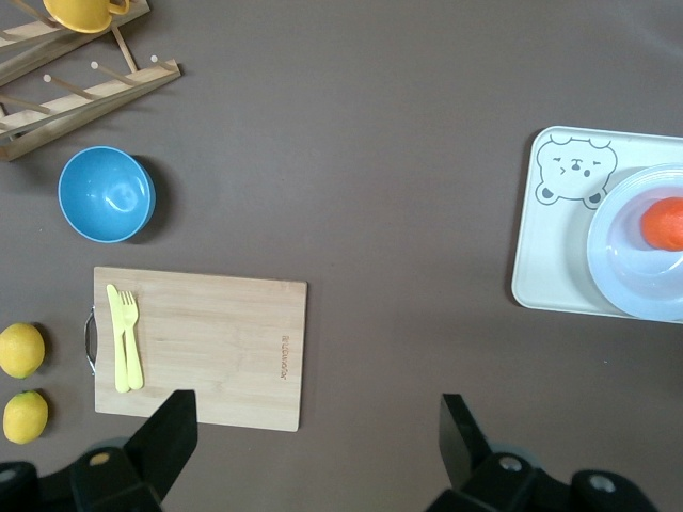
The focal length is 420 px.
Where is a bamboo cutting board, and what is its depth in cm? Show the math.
Location: (221, 336)
Edges: (97, 341), (302, 356)
Size in pixels = sqrt((302 - 97)**2 + (356 - 341)**2) = 206 px
True size ~ 32.7 cm
Depth = focal length * true size / size in pixels = 420 * 32.7 / 206 = 66.7 cm
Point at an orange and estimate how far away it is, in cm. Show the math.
Location: (663, 219)
Edges: (661, 200), (661, 249)
Size in pixels = 249 - 200 = 49 px
True size ~ 6.8 cm
Depth = focal length * true size / size in pixels = 420 * 6.8 / 49 = 58.3 cm
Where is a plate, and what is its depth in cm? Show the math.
Location: (638, 276)
Edges: (634, 174), (634, 316)
Size in pixels = 316 - 174 = 142 px
True size ~ 20.9 cm
Depth = focal length * true size / size in pixels = 420 * 20.9 / 142 = 61.8 cm
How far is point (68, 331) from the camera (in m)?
0.656
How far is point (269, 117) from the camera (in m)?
0.607
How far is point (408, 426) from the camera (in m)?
0.652
